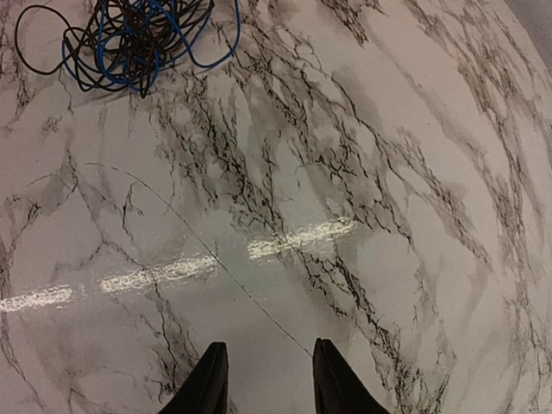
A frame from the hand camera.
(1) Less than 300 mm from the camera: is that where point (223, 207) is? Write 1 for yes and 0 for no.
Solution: 1
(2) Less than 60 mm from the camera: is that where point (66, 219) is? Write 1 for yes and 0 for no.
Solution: 0
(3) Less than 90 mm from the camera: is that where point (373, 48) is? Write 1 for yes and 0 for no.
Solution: 0
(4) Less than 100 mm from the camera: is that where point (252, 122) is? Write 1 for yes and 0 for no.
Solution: 0
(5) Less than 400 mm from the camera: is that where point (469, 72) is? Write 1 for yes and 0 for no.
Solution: 1
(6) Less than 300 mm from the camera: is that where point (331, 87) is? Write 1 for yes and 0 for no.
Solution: 1
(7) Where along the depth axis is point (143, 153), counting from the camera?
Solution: Approximately 166 mm.
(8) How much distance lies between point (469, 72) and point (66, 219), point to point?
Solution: roughly 344 mm
